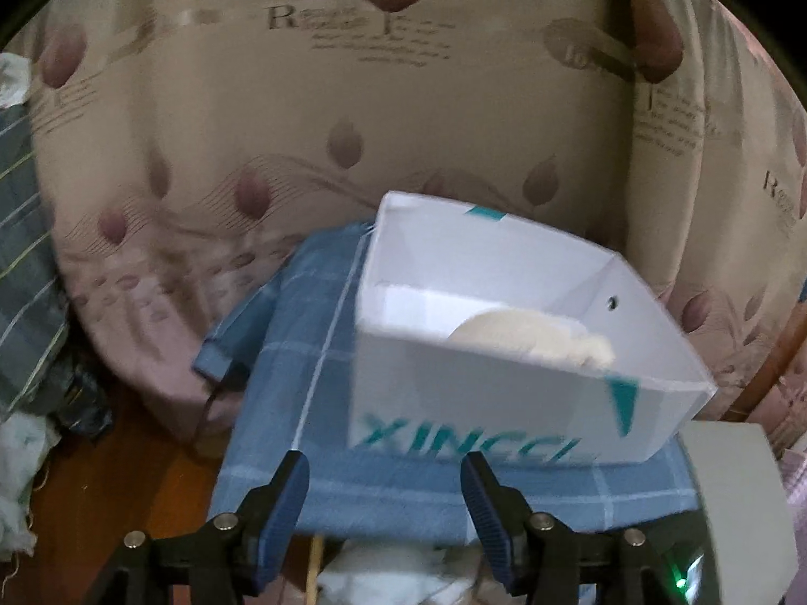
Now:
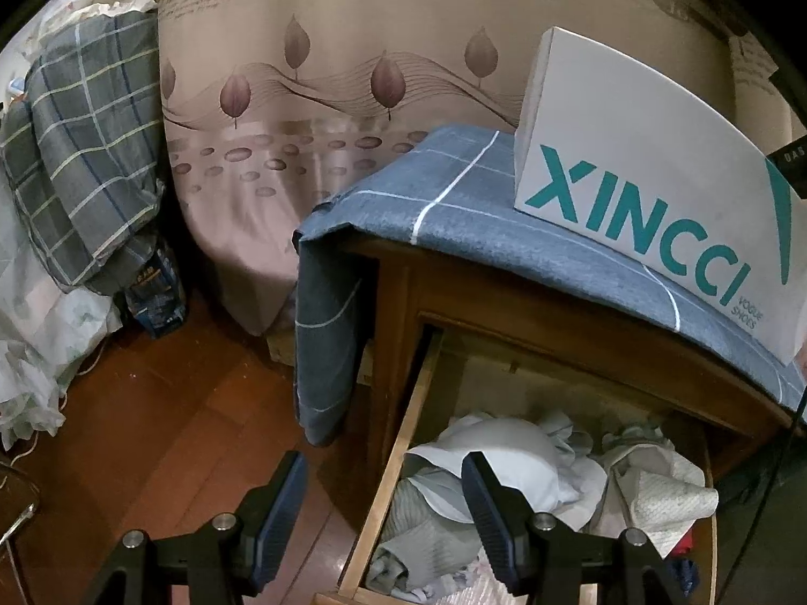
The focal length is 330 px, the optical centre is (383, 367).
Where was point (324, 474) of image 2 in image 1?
hidden
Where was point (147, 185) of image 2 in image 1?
[52, 302]
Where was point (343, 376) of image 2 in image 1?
hidden
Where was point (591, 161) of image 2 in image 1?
[407, 416]
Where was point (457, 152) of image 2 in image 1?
[311, 333]
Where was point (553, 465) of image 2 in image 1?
[422, 571]
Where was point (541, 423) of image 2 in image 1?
hidden
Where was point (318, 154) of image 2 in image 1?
[199, 281]
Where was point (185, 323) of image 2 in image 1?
[116, 424]
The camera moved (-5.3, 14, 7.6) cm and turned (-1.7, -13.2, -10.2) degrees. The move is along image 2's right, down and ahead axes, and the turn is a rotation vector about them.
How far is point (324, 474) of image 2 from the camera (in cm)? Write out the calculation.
Same point in image 1: hidden, so can't triangulate
Depth ≈ 54.8 cm
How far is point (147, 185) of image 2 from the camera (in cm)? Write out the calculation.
Same point in image 1: (52, 302)
Lens distortion: too large to triangulate
Depth ≈ 54.4 cm
